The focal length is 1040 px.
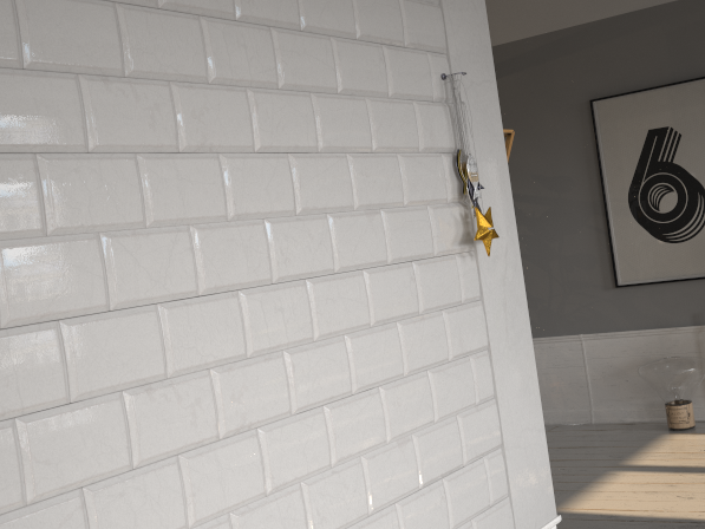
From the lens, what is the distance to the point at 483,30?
2676mm

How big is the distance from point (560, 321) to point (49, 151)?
229 inches

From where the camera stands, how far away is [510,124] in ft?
23.3

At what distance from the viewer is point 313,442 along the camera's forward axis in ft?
6.34

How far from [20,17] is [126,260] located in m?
0.38

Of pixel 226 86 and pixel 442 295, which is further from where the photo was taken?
pixel 442 295

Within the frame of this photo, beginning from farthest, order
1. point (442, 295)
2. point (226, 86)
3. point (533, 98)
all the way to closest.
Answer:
1. point (533, 98)
2. point (442, 295)
3. point (226, 86)

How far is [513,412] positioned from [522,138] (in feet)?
15.5

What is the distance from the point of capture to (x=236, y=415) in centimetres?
178

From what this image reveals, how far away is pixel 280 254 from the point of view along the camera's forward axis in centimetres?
191

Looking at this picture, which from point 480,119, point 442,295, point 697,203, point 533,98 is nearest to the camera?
point 442,295

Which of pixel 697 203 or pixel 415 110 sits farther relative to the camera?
pixel 697 203

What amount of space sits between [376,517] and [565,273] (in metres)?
5.11

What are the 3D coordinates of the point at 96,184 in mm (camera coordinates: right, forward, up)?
(-383, 1582, 120)

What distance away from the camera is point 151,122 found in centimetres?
169

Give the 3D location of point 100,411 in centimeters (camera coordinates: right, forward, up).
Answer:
(-37, 155, -21)

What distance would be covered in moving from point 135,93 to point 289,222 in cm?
41

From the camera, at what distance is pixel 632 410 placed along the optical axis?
677 centimetres

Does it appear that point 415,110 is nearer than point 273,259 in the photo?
No

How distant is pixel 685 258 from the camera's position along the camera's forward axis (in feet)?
21.2

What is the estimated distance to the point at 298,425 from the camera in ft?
6.25

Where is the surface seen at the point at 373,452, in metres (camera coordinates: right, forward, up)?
(0.04, 2.09, -0.38)

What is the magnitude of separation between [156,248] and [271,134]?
0.37 metres
